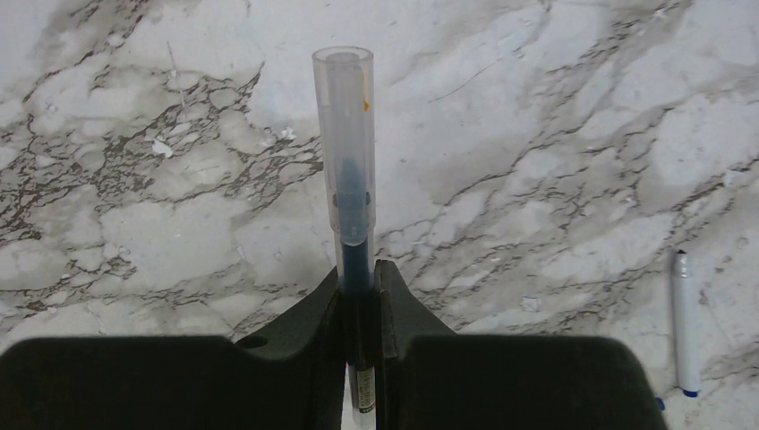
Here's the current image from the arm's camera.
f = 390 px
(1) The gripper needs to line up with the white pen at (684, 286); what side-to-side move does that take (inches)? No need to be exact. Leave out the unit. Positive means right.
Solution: +7
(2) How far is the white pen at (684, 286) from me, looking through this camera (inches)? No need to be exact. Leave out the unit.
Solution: 8
